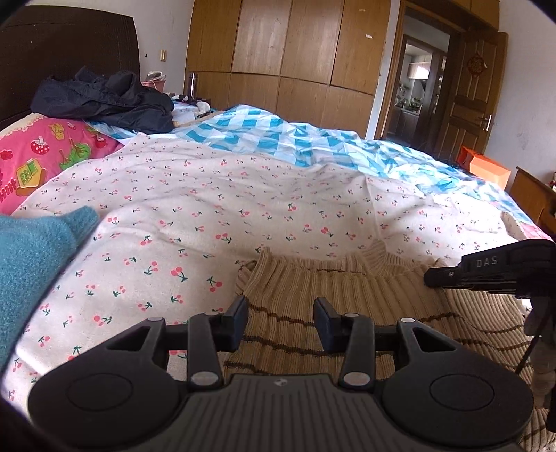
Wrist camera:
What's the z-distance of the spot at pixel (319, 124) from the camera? Around 2.077 meters.
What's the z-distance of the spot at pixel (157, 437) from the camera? Around 0.037 meters.
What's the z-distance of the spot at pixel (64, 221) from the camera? Around 0.211 meters.
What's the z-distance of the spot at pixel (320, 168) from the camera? Around 0.572 meters.
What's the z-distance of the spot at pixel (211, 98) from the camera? Around 1.967 meters.
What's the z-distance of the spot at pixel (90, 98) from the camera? Around 0.439 meters.
